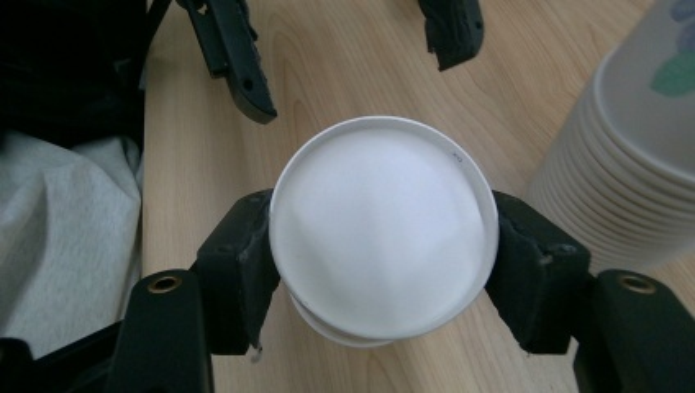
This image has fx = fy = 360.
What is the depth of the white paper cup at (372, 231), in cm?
7.3
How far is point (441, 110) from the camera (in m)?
0.248
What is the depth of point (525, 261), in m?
0.070
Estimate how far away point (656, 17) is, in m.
0.099
